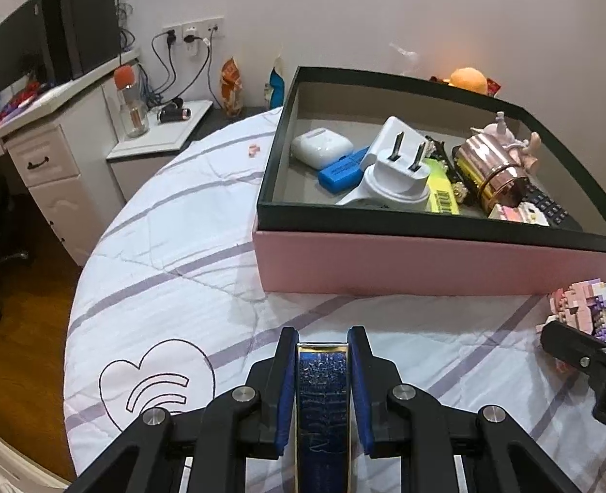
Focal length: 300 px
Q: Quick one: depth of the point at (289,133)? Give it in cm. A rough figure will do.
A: 22
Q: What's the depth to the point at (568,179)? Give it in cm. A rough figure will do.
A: 20
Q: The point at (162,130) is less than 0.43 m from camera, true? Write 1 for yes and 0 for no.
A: 0
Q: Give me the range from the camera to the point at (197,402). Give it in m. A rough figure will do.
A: 0.12
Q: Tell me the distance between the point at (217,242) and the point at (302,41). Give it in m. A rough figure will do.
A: 1.03
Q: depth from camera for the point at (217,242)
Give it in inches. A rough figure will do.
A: 7
